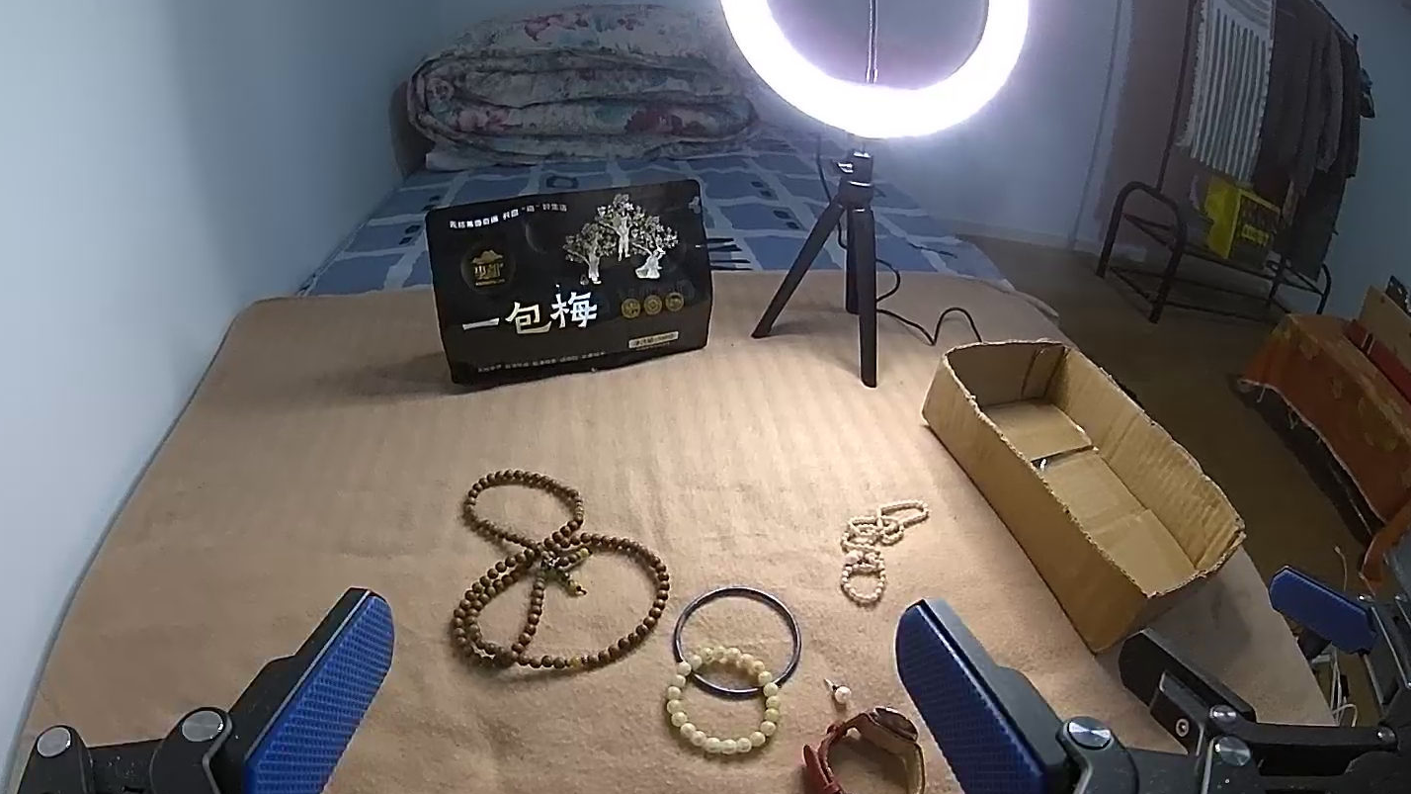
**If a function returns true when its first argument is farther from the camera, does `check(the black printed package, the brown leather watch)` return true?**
yes

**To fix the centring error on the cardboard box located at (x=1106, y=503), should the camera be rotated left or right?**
right

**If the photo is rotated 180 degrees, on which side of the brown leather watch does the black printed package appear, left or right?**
right

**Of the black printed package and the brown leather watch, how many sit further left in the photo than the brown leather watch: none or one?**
one

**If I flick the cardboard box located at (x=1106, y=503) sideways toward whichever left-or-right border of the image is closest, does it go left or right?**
right

